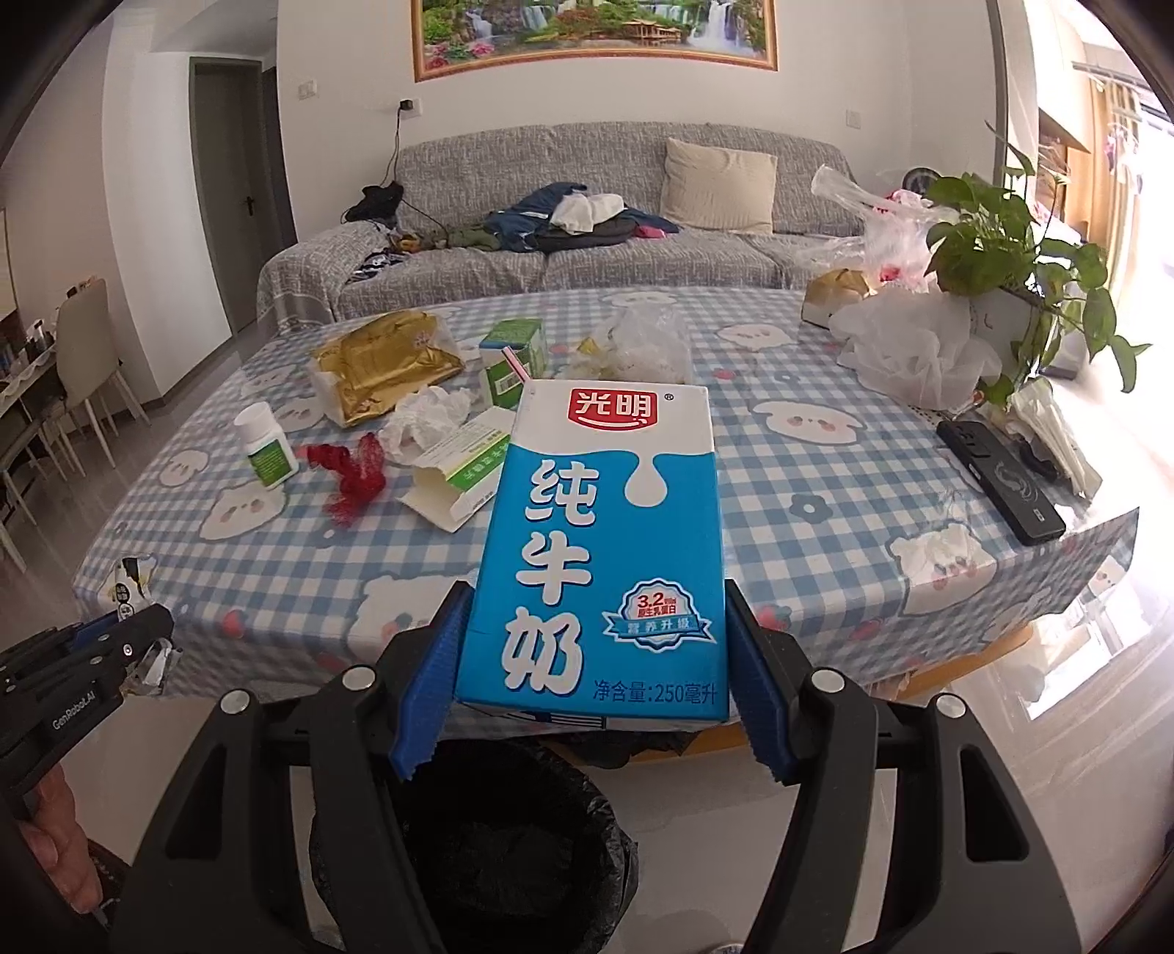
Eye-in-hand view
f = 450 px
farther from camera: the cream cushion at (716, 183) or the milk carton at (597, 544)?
cream cushion
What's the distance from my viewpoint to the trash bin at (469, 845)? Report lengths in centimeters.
41.8
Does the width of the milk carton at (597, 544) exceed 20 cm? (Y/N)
N
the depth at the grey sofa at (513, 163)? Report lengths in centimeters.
139.8
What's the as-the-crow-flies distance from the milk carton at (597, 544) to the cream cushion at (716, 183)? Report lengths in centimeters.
168.7
